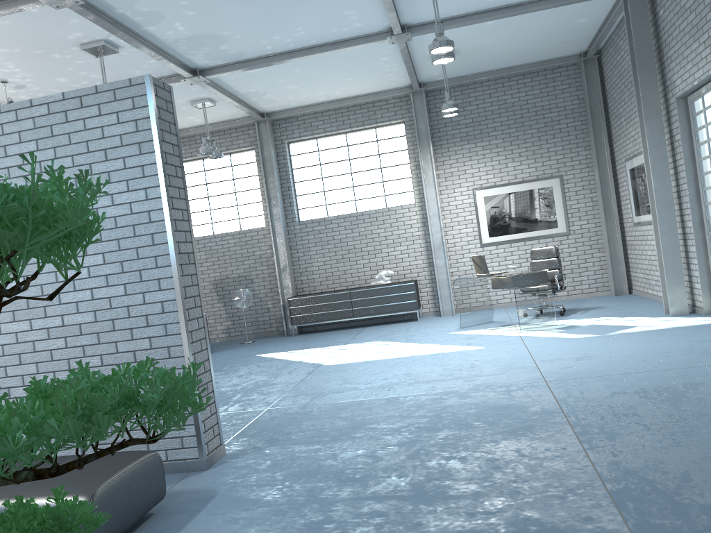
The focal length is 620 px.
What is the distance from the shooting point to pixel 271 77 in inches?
356

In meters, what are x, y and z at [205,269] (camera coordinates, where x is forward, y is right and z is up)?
(11.58, -2.83, -0.06)

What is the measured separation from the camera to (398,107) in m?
10.8

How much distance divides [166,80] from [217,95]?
3.05 ft

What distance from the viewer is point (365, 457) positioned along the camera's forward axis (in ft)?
12.1

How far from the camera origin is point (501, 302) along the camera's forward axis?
1063 cm

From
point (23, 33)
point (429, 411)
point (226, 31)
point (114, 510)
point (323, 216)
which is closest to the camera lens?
point (114, 510)

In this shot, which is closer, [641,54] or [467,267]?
[641,54]

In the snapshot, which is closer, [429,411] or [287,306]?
[429,411]

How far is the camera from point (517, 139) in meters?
10.5

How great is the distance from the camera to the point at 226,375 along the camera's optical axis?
7470 millimetres

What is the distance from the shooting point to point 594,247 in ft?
33.9

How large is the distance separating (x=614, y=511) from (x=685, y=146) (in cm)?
567

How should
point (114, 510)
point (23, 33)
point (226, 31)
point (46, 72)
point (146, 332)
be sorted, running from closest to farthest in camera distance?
point (114, 510) → point (146, 332) → point (23, 33) → point (226, 31) → point (46, 72)

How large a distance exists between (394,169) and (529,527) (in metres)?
9.02

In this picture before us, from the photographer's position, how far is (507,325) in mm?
8358

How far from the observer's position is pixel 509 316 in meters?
9.39

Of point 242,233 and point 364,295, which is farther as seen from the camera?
point 242,233

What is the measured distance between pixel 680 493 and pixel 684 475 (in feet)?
0.69

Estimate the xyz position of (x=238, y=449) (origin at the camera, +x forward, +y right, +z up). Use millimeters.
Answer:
(4225, -803, -1255)

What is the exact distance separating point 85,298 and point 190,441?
1.14 m

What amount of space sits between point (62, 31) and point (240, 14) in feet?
6.15

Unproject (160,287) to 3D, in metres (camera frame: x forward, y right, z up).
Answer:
(3.87, -1.23, -0.13)
